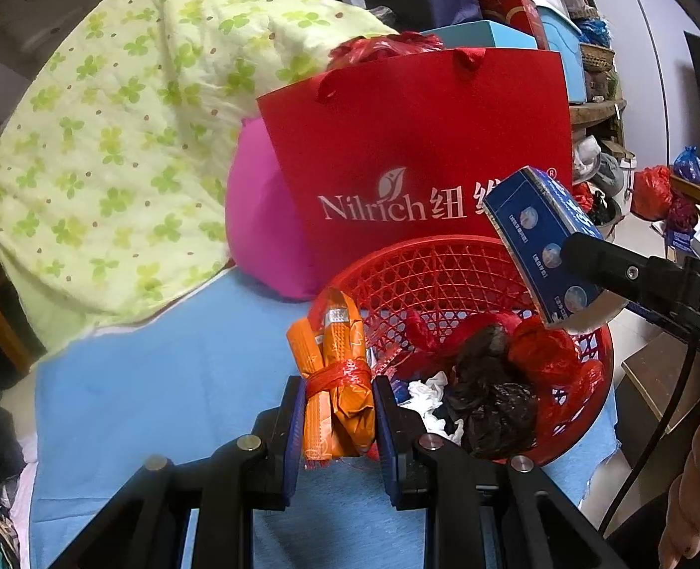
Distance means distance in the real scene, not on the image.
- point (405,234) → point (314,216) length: 11.8cm
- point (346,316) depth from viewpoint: 13.6cm
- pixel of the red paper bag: (415,164)
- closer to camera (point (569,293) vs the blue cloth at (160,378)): point (569,293)
